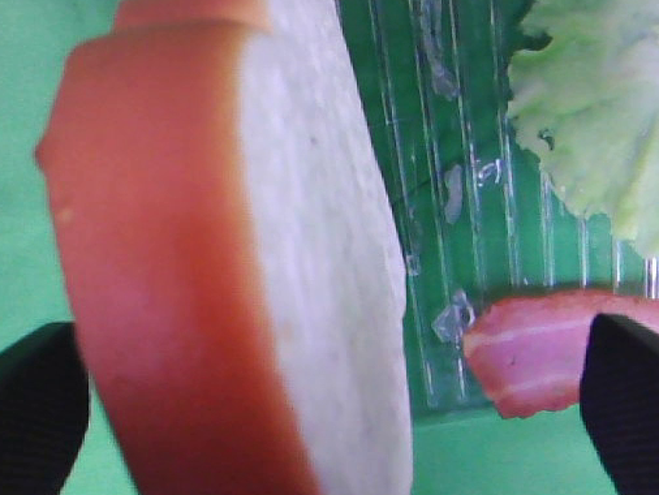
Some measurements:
Operator: Picture this frame reflected across its vertical center line. On which side of the orange-brown crust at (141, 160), right or left, does the lettuce land?
Robot: left
Operator: Of the orange-brown crust and the lettuce, how many sit further left in the photo than the lettuce: none or one?
Robot: one
Operator: If depth is the z coordinate along the optical axis, pointing away from the lens, is the depth of the orange-brown crust higher than that of the lettuce?
Robot: no
